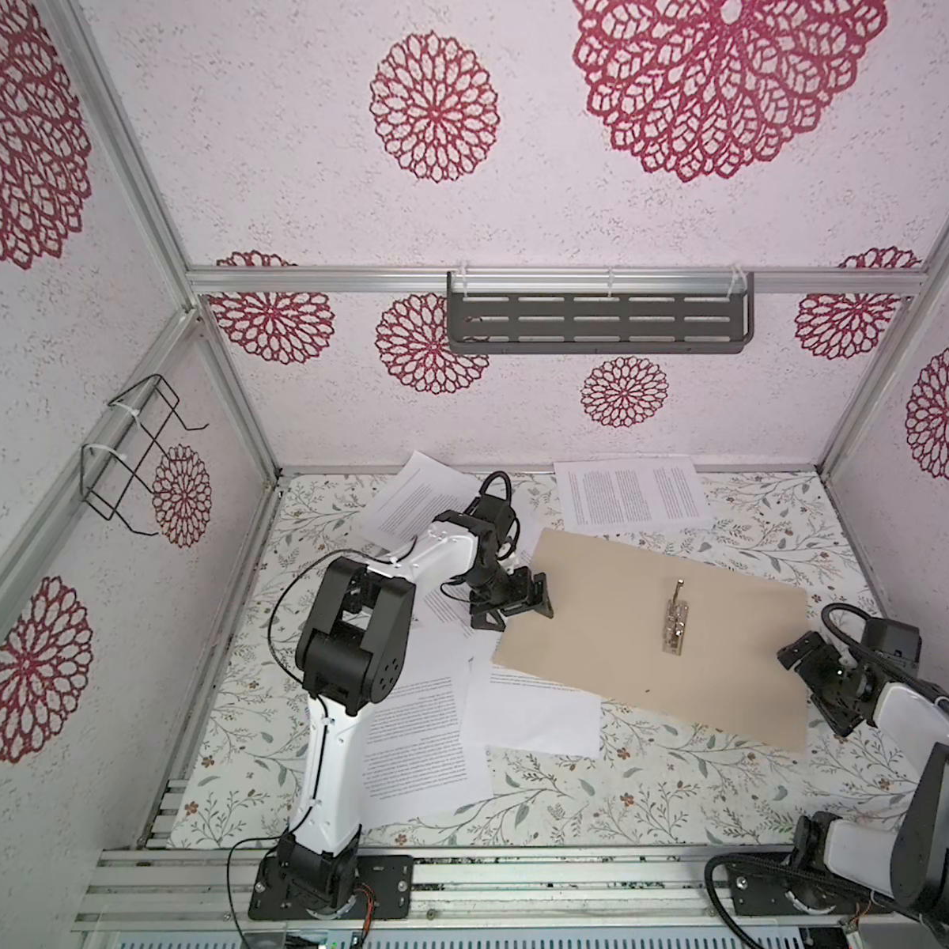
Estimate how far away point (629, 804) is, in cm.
82.2
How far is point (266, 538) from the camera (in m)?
1.145
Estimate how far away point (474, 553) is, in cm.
75.5
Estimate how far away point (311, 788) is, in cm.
62.2
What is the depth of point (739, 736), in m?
0.883
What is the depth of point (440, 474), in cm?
123.6
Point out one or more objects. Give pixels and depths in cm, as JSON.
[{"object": "white printed sheet", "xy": [652, 496], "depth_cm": 119.5}]
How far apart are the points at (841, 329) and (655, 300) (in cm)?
35.6
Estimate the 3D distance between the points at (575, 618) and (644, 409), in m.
0.464
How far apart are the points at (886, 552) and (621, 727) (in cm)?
62.8
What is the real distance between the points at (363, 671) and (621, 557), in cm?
65.2
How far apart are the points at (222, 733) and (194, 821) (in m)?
0.121
